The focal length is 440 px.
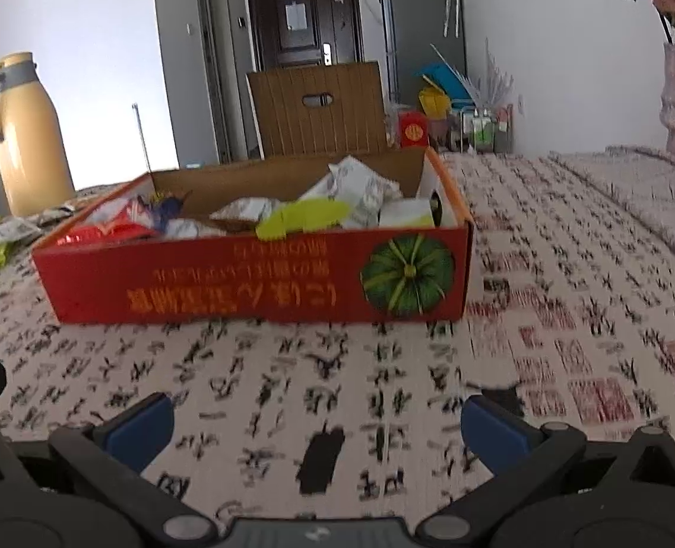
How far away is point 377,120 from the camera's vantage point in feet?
4.13

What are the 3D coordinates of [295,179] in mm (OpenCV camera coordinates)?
(-46, -104, 477)

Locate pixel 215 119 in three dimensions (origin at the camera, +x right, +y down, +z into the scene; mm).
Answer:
(-1022, -1325, 3509)

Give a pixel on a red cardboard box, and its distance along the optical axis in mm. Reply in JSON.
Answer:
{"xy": [259, 287], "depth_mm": 284}

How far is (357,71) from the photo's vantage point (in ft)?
4.03

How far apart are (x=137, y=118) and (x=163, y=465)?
297.6 cm

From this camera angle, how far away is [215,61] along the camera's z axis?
139.16 inches

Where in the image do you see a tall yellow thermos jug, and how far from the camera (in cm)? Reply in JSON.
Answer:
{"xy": [27, 133], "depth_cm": 60.8}

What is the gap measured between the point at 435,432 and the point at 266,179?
1.161ft

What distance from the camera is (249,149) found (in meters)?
4.22

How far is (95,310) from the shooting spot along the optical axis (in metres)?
0.31

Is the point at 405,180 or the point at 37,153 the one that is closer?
the point at 405,180

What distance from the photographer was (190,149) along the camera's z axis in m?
3.00

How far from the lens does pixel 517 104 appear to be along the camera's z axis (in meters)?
1.80

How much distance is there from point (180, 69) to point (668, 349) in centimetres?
324.1

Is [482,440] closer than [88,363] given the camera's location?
Yes

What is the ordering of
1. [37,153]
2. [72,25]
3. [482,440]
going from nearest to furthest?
[482,440]
[37,153]
[72,25]

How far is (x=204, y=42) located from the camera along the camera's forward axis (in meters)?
3.19

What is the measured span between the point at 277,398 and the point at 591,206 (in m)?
0.45
